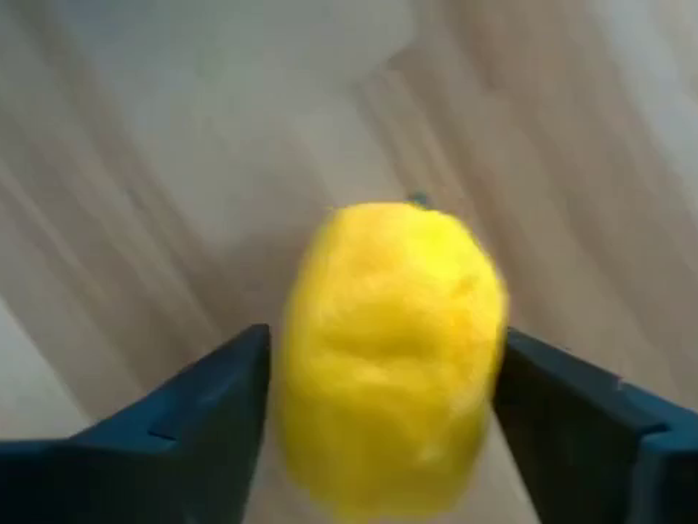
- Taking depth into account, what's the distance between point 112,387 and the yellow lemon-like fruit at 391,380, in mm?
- 83 millimetres
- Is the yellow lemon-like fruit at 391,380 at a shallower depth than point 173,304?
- yep
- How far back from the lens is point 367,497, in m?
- 0.088 metres
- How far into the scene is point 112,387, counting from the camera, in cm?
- 12.4 centimetres
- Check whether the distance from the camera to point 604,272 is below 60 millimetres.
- nope
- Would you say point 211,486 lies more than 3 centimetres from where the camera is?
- yep
